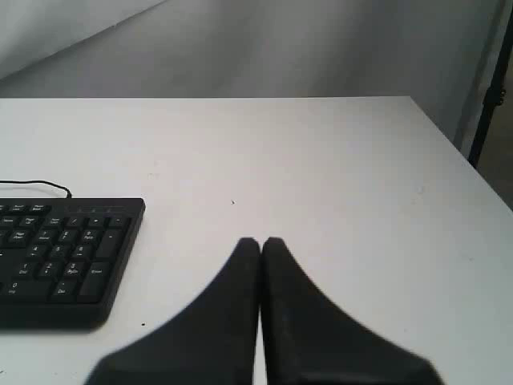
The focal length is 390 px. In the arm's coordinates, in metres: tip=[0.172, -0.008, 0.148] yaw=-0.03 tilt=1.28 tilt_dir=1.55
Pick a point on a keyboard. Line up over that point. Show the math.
Keyboard: at (65, 257)
Going straight down, the gripper lands: below the picture
Gap right in the picture ≈ -0.158 m
Gap up in the picture ≈ 0.148 m
Picture right, in the arm's axes = (cos(yaw), sin(yaw)) = (cos(-0.03), sin(-0.03)) = (1.000, -0.030)
Picture up, in the arm's axes = (-sin(yaw), cos(yaw)) = (0.030, 1.000)
Move = gap right * picture right + gap up * picture up = -0.158 * (1.000, -0.030) + 0.148 * (0.030, 1.000) = (-0.154, 0.153) m
Goal = tip + move = (0.172, -0.008) + (-0.154, 0.153) = (0.018, 0.145) m
Distance to move = sqrt((-0.154)^2 + 0.153^2) = 0.217 m
Lined up before moving (within 0.02 m)? 0.217 >= 0.02, so no
